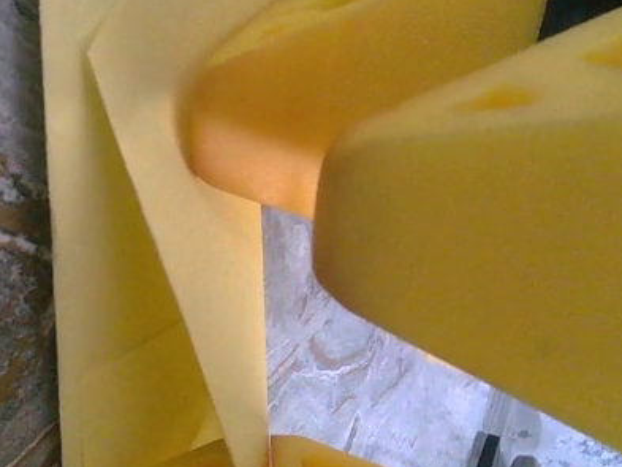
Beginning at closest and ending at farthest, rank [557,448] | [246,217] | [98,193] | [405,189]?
[405,189], [98,193], [246,217], [557,448]

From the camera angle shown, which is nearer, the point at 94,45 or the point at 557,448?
the point at 94,45

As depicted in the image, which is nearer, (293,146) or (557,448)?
(293,146)

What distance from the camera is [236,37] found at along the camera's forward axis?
0.289 feet

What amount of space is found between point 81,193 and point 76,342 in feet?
0.058

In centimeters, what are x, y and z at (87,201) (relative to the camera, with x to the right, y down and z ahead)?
(-2.6, -0.4, 7.0)

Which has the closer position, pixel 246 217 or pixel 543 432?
pixel 246 217

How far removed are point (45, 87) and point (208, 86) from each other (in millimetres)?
22

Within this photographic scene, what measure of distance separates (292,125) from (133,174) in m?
0.021

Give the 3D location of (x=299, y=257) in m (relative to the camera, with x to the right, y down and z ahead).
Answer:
(-0.003, 0.005, 0.130)

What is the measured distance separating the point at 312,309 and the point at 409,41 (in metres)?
0.073

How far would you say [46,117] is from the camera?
6.3 centimetres

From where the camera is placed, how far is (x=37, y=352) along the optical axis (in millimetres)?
66

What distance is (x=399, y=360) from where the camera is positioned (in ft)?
0.719

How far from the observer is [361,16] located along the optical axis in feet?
0.257

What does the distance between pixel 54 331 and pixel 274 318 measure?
59 millimetres

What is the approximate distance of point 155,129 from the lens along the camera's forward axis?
0.078 metres

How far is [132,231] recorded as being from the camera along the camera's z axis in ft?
0.255

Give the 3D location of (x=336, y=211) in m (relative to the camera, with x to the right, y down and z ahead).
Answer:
(0.002, -0.002, 0.054)

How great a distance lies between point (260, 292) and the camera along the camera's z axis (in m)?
0.104

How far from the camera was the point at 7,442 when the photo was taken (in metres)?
0.064

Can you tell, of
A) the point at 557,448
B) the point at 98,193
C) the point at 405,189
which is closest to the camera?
the point at 405,189

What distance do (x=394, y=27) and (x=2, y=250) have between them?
0.179ft
